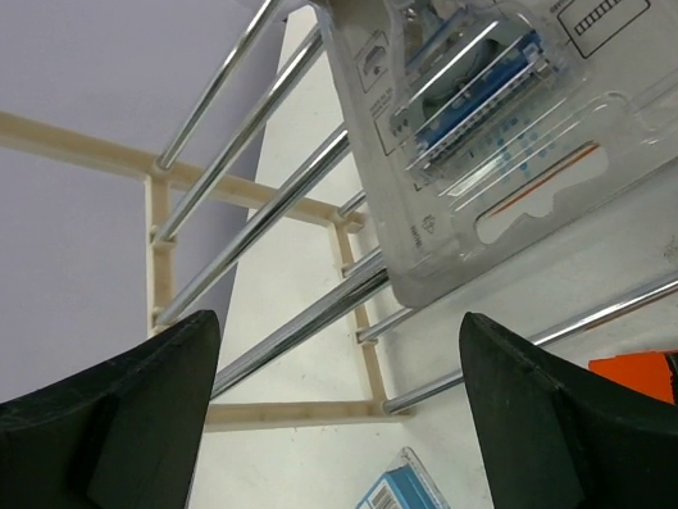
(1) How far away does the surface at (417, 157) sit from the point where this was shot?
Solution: 15.0 centimeters
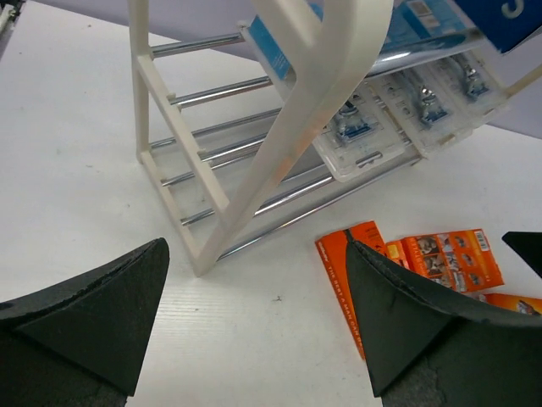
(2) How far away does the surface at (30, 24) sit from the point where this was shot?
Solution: 47.9 centimeters
